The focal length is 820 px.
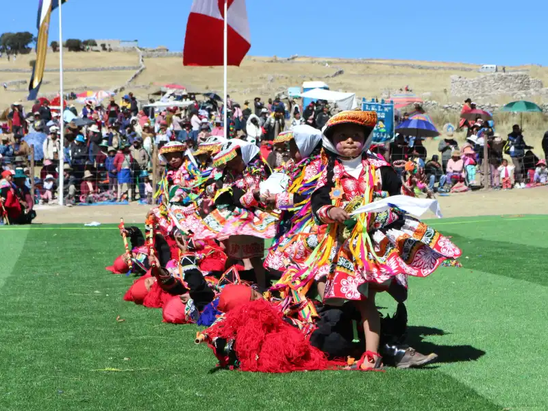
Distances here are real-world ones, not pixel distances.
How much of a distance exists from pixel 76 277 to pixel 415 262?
5.95 metres

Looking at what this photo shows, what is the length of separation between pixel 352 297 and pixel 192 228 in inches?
134

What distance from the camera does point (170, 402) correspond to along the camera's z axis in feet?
14.9

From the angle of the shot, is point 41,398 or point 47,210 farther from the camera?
point 47,210

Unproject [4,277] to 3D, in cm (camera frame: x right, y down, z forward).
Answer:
(-332, 88, 1006)

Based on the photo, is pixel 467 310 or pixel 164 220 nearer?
pixel 467 310

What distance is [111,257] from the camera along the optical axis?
40.0 ft

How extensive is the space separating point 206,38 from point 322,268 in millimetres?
11357

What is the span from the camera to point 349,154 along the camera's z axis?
5523mm

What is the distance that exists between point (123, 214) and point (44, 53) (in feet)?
15.2

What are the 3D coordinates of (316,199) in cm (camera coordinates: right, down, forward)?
(29, -4, 550)

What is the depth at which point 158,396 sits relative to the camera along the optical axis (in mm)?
4669

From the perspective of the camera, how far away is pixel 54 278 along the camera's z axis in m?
9.99

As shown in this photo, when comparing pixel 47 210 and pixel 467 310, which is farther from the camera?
pixel 47 210

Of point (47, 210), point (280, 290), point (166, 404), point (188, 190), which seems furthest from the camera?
point (47, 210)

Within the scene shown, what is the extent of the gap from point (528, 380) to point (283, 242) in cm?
201

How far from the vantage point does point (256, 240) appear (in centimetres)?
799

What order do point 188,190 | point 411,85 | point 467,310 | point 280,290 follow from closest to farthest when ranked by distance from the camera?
point 280,290 → point 467,310 → point 188,190 → point 411,85

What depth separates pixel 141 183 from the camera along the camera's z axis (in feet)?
76.0

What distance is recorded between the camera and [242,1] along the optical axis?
1565cm

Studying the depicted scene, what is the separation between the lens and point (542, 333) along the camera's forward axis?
6.25m

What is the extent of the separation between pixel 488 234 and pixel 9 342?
32.8 feet

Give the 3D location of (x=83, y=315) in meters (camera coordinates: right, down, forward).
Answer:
(-1.75, 1.01, 7.53)
